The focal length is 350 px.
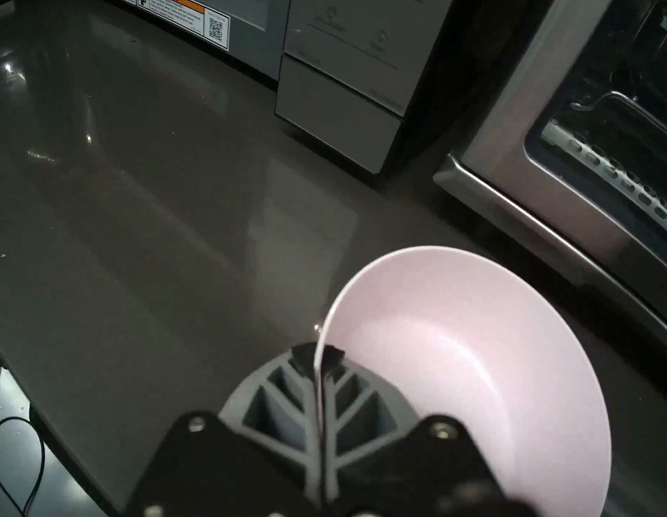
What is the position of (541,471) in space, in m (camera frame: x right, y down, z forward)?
(0.090, 0.091, 0.136)

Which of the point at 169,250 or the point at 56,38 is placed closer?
the point at 169,250

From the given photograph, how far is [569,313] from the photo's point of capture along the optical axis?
0.691 ft

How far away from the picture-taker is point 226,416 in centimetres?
8.2

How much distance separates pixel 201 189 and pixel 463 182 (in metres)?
0.146

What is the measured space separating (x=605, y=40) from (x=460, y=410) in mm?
167

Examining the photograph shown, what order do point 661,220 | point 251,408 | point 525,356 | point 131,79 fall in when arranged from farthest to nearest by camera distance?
point 131,79 → point 661,220 → point 525,356 → point 251,408

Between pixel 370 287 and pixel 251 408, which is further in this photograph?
pixel 370 287

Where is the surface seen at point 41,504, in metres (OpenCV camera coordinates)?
(-0.631, 0.540, 0.589)

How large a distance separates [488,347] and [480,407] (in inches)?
1.14

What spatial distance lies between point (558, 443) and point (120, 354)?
190mm

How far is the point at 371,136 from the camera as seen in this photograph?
0.659 ft

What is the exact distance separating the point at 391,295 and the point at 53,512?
3.055ft

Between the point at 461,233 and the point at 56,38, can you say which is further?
the point at 56,38

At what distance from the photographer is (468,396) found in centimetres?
16.3

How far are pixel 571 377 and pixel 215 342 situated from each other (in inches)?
6.19

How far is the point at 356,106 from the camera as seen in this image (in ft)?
0.637

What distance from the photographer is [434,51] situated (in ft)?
0.509

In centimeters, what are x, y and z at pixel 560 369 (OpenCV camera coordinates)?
(10.2, 4.9, 14.9)

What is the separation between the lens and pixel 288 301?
0.170m

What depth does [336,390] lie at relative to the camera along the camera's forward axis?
98 mm

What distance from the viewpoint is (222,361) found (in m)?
0.147

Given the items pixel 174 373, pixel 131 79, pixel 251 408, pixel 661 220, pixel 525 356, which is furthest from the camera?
pixel 131 79
